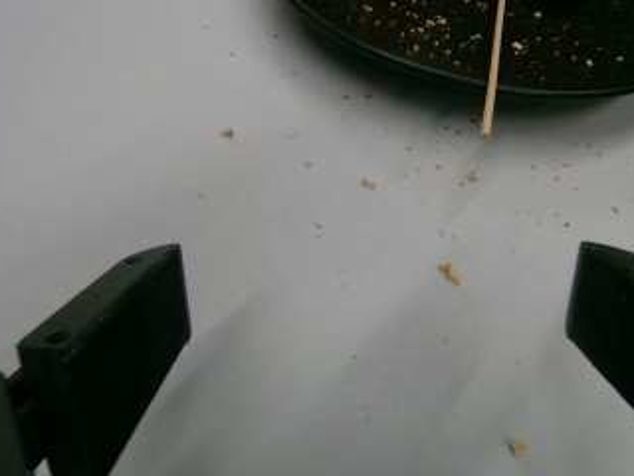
The actual distance between the skewer at pixel column 492, row 68 and the plate at pixel column 607, row 60 is close to 6 cm.
In this image, the depth of the plate at pixel column 607, row 60 is roughly 17 cm.
The real-world distance between point column 216, row 201 and point column 585, row 185 is approximately 13 cm.
Looking through the camera, the skewer at pixel column 492, row 68 is about 15 cm away.
The distance from the camera to point column 585, row 185 is 15 cm.
The range from the camera to point column 98, row 149 is 15 cm.
From where the picture was taken, point column 224, row 183 is about 15 cm away.
From the lens, point column 216, row 201 is about 14 cm away.
